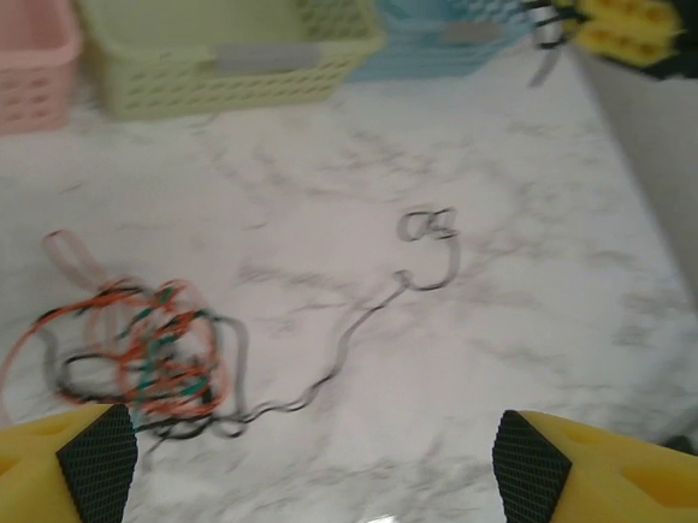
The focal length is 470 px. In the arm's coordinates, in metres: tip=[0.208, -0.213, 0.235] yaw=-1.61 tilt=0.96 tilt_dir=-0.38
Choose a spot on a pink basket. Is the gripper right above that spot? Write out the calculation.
Pink basket: at (1, 54)
Going straight down, the gripper lands at: (158, 455)
Offset right in the picture ≈ -0.113 m
Offset up in the picture ≈ 0.187 m
Picture right, in the arm's axes = (cos(yaw), sin(yaw)) = (cos(-1.61), sin(-1.61)) = (-0.039, -0.999)
Picture up, in the arm's axes = (-sin(yaw), cos(yaw)) = (0.999, -0.039)
Move = offset right × picture right + offset up × picture up = -0.113 × (-0.039, -0.999) + 0.187 × (0.999, -0.039) = (0.191, 0.106) m
Target = tip + move = (0.208, -0.213) + (0.191, 0.106) = (0.399, -0.107) m
Length of the move = √(0.191² + 0.106²) = 0.218 m
Lined up (within 0.02 m)? 0.218 ≥ 0.02, so no
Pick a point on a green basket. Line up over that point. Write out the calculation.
Green basket: at (164, 57)
Going straight down, the gripper lands at: (158, 455)
Offset right in the picture ≈ -0.037 m
Offset up in the picture ≈ 0.217 m
Picture right, in the arm's axes = (cos(yaw), sin(yaw)) = (cos(-1.61), sin(-1.61)) = (-0.039, -0.999)
Picture up, in the arm's axes = (-sin(yaw), cos(yaw)) = (0.999, -0.039)
Move = offset right × picture right + offset up × picture up = -0.037 × (-0.039, -0.999) + 0.217 × (0.999, -0.039) = (0.218, 0.028) m
Target = tip + move = (0.208, -0.213) + (0.218, 0.028) = (0.426, -0.185) m
Length of the move = √(0.218² + 0.028²) = 0.220 m
Lined up before the move (within 0.02 m)? 0.220 ≥ 0.02, so no
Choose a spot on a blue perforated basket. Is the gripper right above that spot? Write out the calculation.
Blue perforated basket: at (421, 48)
Going straight down, the gripper lands at: (158, 455)
Offset right in the picture ≈ 0.177 m
Offset up in the picture ≈ 0.349 m
Picture right, in the arm's axes = (cos(yaw), sin(yaw)) = (cos(-1.61), sin(-1.61)) = (-0.039, -0.999)
Picture up, in the arm's axes = (-sin(yaw), cos(yaw)) = (0.999, -0.039)
Move = offset right × picture right + offset up × picture up = 0.177 × (-0.039, -0.999) + 0.349 × (0.999, -0.039) = (0.342, -0.190) m
Target = tip + move = (0.208, -0.213) + (0.342, -0.190) = (0.550, -0.403) m
Length of the move = √(0.342² + (-0.190)²) = 0.391 m
Lined up (within 0.02 m)? 0.391 ≥ 0.02, so no
